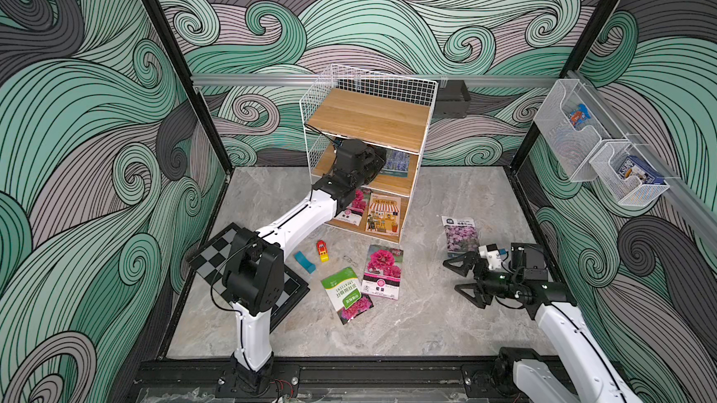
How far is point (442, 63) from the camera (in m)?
0.951
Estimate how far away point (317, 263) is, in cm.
97.0
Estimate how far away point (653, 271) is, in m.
0.694
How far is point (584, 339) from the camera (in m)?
0.486
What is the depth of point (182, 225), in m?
0.965
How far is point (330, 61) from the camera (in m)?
0.967
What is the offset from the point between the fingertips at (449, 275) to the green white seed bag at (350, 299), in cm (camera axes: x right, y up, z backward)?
-26.5, -9.4, -8.6
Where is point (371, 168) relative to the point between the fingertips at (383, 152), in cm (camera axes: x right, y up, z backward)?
-3.8, -5.4, 10.1
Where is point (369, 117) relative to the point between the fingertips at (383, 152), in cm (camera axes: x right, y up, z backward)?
-4.3, 8.0, 8.0
